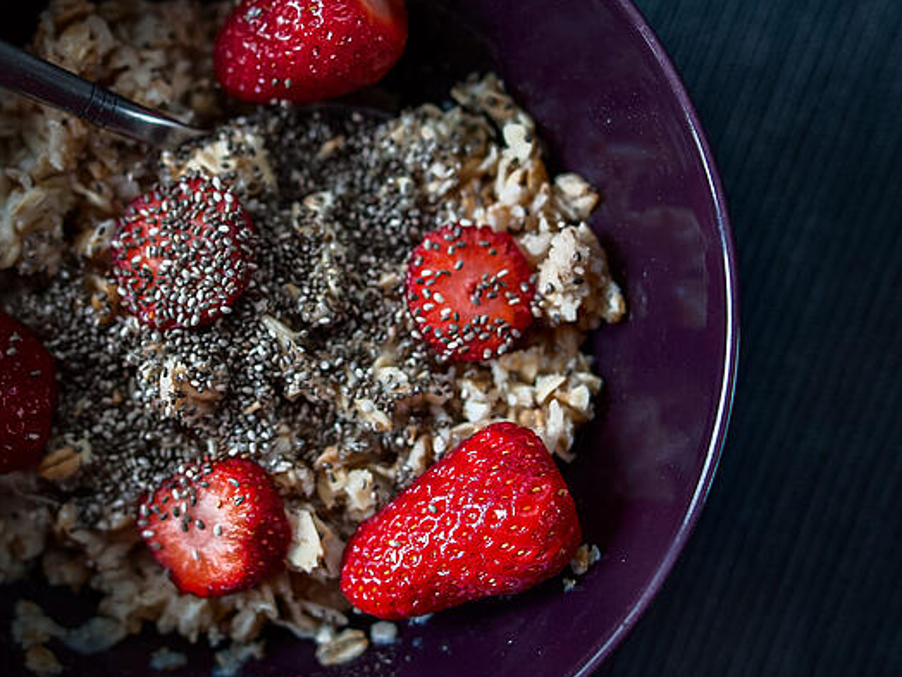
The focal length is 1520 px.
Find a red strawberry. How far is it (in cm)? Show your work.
Location: (465, 529)
Opposite edges: (345, 595), (562, 478)
Apparent size = sqrt((562 - 345)**2 + (595 - 478)**2) = 247 px
Physical size ~ 3.6 cm
Distance = focal length * physical size / apparent size = 1520 * 3.6 / 247 = 22.2 cm
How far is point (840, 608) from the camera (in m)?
0.26
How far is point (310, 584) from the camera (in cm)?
23.9
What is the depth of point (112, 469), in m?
0.23
